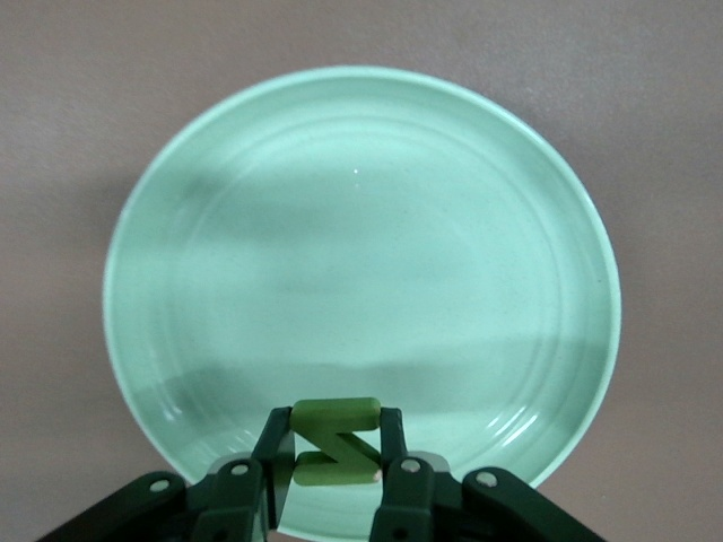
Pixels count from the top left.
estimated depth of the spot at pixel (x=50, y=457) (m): 0.22
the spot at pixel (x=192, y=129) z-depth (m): 0.15
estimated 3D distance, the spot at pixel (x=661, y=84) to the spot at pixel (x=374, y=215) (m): 0.12
